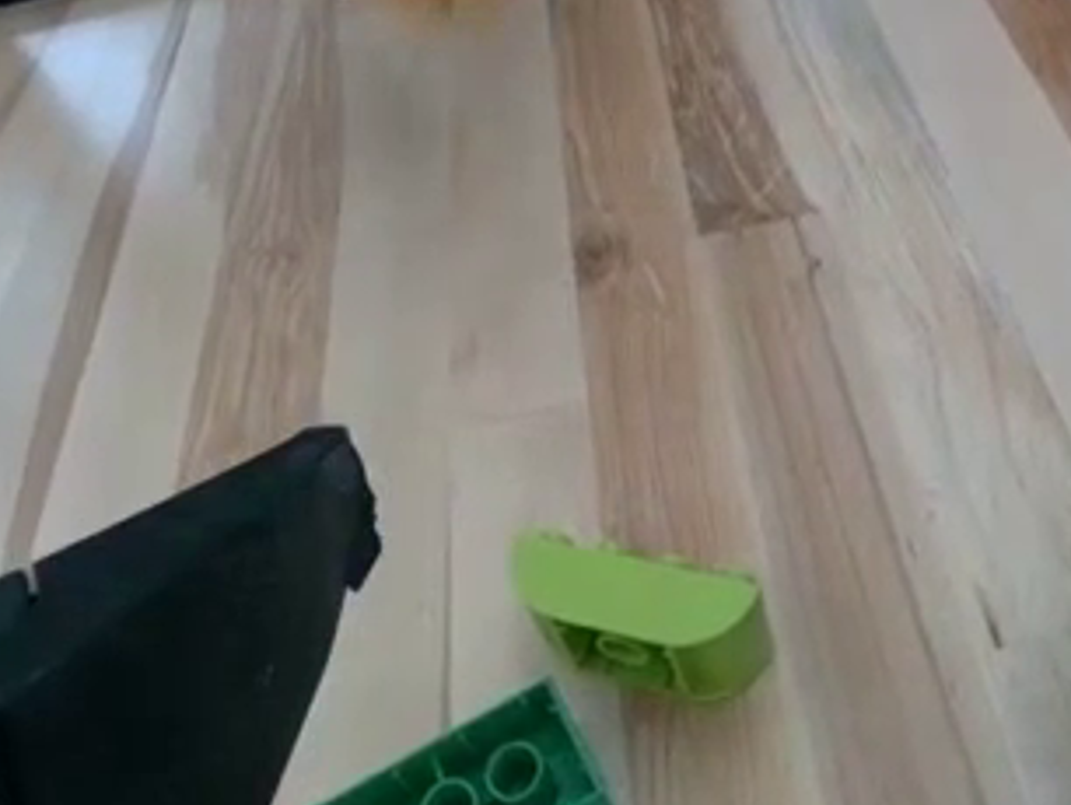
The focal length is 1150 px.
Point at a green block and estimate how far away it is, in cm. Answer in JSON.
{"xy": [652, 621], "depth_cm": 26.3}
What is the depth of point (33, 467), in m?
0.370
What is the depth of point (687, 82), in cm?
45.0
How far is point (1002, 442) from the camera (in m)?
0.315
